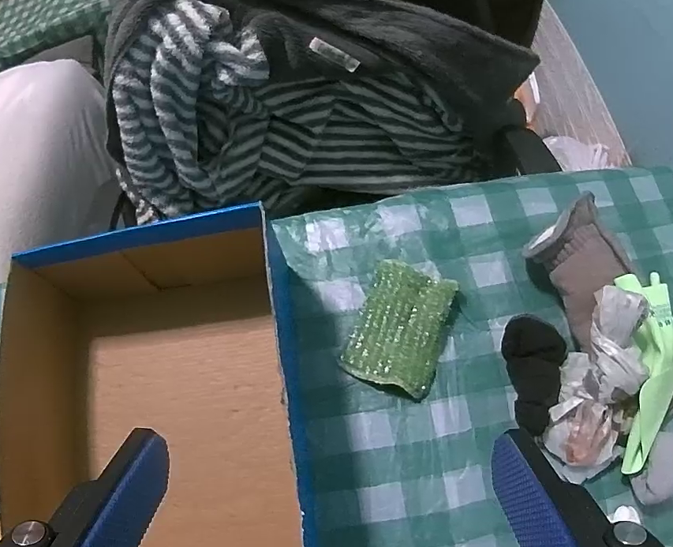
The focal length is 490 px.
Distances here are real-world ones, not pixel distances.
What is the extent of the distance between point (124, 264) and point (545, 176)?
0.41 metres

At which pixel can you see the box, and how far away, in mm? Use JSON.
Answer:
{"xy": [173, 402], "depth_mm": 392}

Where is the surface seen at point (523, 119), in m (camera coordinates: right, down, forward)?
(0.250, -0.209, 0.594)

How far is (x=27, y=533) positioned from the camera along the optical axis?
0.224 ft

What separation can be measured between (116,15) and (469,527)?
1.985 ft

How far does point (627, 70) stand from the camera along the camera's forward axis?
0.73 m

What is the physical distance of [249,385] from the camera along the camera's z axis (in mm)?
393

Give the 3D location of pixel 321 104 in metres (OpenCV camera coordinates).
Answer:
(-0.018, -0.212, 0.581)

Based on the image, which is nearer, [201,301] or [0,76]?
[201,301]

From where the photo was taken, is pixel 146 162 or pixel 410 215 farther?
pixel 146 162

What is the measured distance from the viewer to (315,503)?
35.4 cm

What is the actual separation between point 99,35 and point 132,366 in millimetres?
1361

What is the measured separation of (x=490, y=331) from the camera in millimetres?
398

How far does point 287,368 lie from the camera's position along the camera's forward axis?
31.6 cm

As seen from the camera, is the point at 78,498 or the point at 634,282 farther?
the point at 634,282

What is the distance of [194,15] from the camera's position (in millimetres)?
427

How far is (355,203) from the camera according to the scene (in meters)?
0.69

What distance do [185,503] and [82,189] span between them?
914 millimetres
